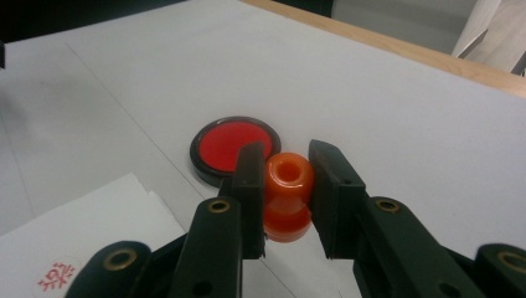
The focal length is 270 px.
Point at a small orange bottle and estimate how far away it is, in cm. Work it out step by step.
Location: (289, 171)
Opposite edges: (287, 241), (290, 153)
Apparent span = sqrt((290 - 287)**2 + (241 - 153)**2) = 88 px
Actual span ~ 3.2 cm
Depth = focal length * actual span / apparent span = 270 * 3.2 / 88 = 9.8 cm
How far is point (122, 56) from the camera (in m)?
0.34
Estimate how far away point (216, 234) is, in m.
0.06
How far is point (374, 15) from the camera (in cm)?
152.3
